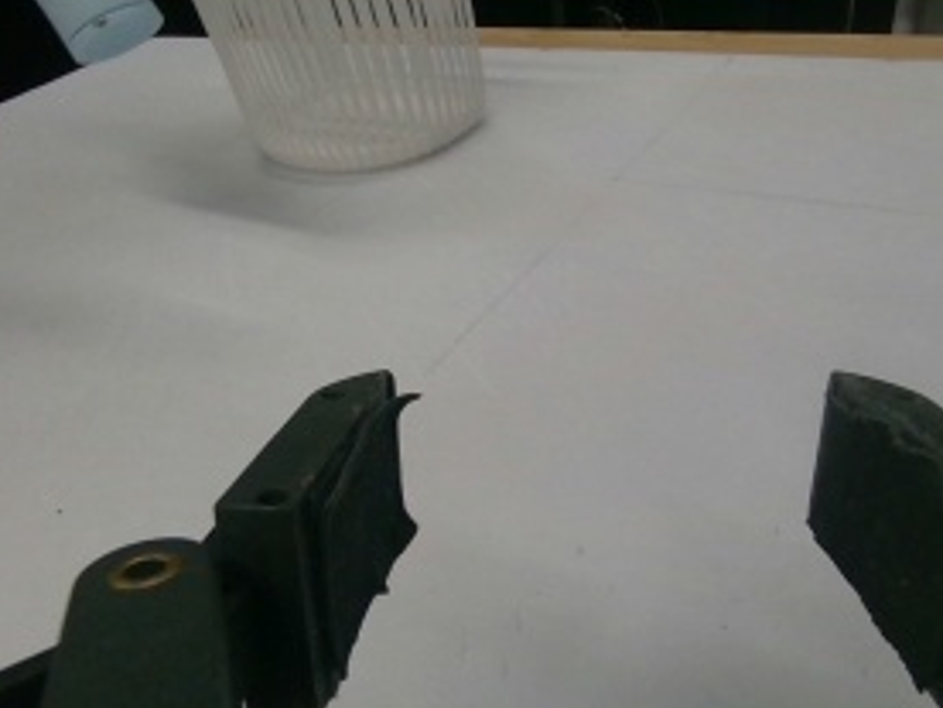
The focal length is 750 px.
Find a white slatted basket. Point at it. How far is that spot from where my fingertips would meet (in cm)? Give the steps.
Where the fingertips would meet: at (607, 450), depth ≈ 11.2 cm
White slatted basket: at (357, 73), depth ≈ 31.4 cm
Forward = object depth − fingertip depth = 31.4 − 11.2 = 20.2 cm
Right of the fingertips ≈ -9.0 cm
Down from the fingertips ≈ -14.8 cm
Straight-line distance = √(forward² + right² + down²) = √(20.2² + (-9.0)² + (-14.8)²) = 26.6 cm
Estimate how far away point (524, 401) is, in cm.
21.6
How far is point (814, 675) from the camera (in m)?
0.146
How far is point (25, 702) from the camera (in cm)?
6.3
